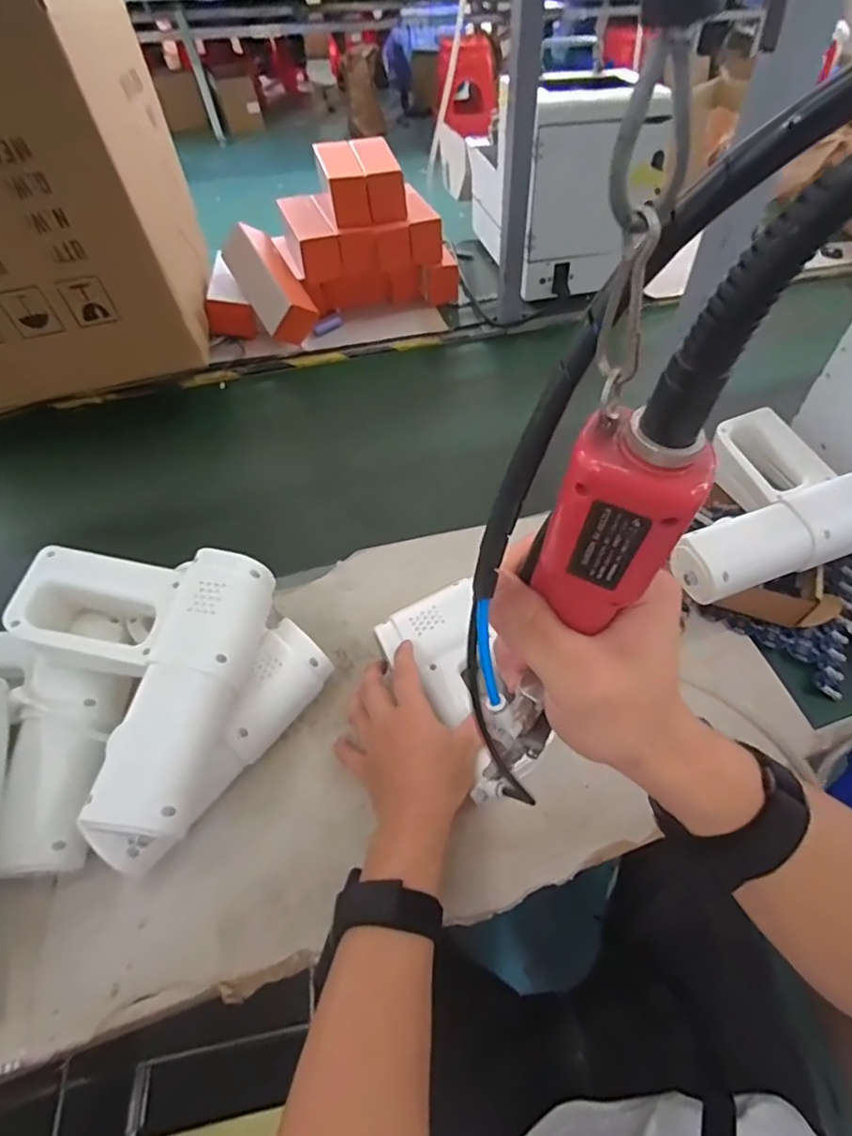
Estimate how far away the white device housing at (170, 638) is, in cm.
41.3
